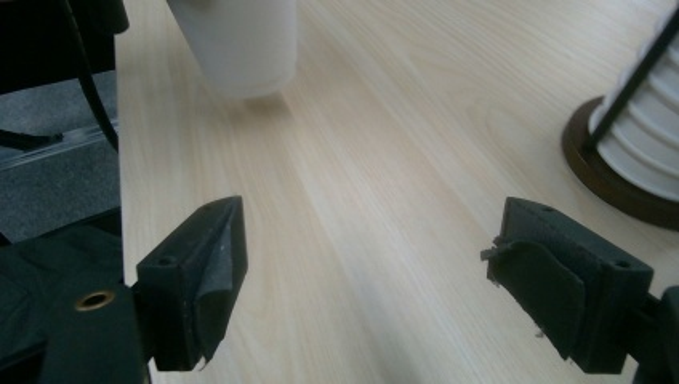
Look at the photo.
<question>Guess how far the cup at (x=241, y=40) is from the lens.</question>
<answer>20.9 centimetres</answer>
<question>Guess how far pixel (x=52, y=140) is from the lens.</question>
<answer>108.3 centimetres</answer>
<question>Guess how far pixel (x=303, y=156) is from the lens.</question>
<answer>23.3 centimetres</answer>
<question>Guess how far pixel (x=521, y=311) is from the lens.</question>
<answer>16.5 centimetres</answer>
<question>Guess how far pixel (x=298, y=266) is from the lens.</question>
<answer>18.4 centimetres</answer>
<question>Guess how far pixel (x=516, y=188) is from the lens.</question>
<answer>21.0 centimetres</answer>
